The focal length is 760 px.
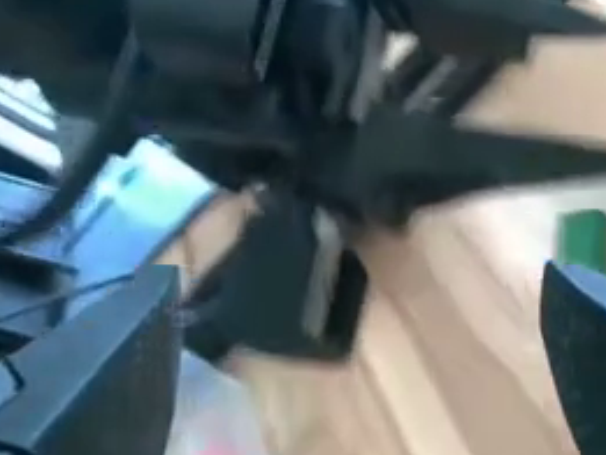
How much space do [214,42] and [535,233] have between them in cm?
28.7

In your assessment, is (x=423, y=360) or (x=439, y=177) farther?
(x=423, y=360)

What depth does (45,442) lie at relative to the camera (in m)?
0.06

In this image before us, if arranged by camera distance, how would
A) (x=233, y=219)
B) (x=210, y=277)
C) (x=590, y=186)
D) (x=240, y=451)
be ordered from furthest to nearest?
(x=233, y=219), (x=210, y=277), (x=240, y=451), (x=590, y=186)

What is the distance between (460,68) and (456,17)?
29.5cm

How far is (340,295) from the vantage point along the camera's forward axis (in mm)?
231

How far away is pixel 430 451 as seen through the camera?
425mm

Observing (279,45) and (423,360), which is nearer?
(279,45)

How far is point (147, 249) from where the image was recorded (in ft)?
2.55

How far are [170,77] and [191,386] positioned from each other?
13.07 inches

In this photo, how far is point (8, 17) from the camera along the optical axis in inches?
8.17

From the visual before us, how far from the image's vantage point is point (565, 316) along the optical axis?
9.9cm

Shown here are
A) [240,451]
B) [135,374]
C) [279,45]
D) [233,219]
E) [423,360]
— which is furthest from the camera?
[233,219]

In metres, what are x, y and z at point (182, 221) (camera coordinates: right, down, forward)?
(-0.120, -0.007, 0.750)

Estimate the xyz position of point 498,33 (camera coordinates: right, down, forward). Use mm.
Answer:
(63, -63, 240)

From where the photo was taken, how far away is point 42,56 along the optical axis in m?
0.22

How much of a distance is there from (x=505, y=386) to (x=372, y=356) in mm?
102

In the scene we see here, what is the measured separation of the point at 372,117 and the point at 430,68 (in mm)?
338

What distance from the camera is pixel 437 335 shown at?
45.5 cm

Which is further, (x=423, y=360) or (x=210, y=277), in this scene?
(x=210, y=277)

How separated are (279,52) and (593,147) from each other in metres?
0.10

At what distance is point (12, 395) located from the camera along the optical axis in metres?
0.07

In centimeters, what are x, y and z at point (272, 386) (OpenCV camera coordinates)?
(-2.1, 11.2, 54.6)
